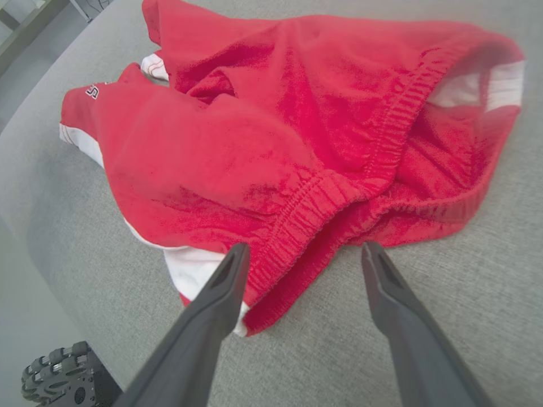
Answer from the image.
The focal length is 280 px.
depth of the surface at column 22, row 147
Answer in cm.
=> Estimated at 37.2 centimetres.
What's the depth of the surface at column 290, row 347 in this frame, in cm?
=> That's 14.0 centimetres.
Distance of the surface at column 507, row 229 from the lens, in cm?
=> 11.5 centimetres or so.
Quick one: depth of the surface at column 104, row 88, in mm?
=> 214 millimetres from the camera.
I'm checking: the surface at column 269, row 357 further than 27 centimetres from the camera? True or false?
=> False
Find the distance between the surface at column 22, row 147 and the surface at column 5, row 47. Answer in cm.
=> About 232.5 centimetres apart.
